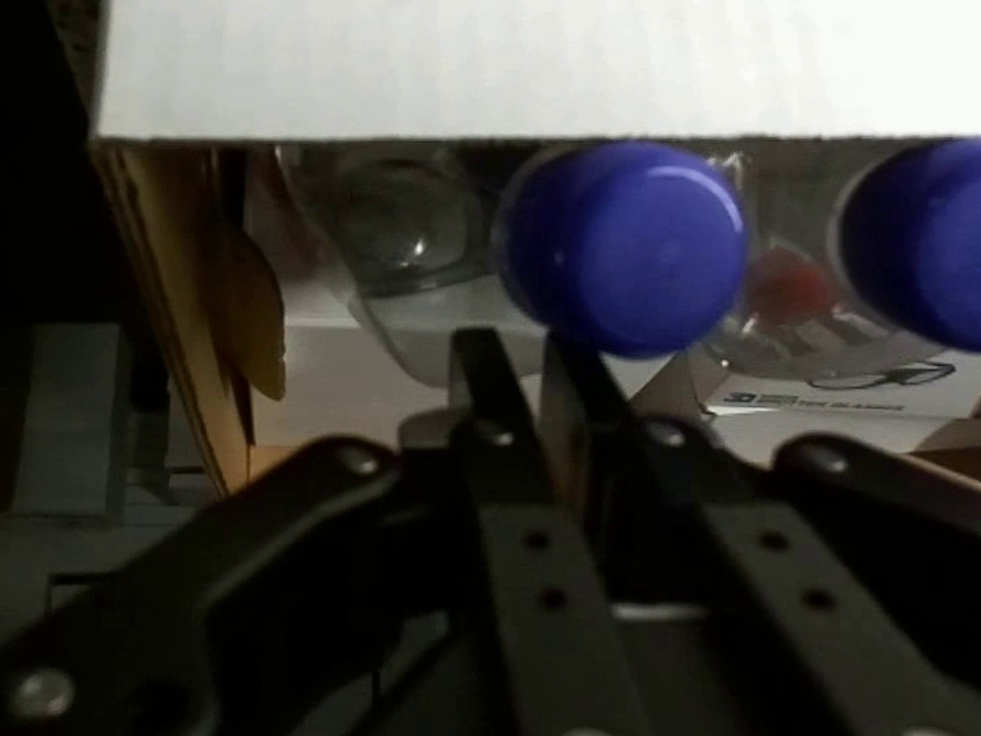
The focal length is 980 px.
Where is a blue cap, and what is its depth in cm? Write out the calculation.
Location: (973, 221)
Opposite edges: (975, 140), (975, 350)
Size in pixels = 350 - 140 = 210 px
True size ≈ 3.1 cm
Distance from the camera = focal length * true size / size in pixels = 980 * 3.1 / 210 = 14.5 cm
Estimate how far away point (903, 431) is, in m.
0.411
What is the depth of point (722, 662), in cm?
9.0
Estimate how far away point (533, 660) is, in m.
0.080
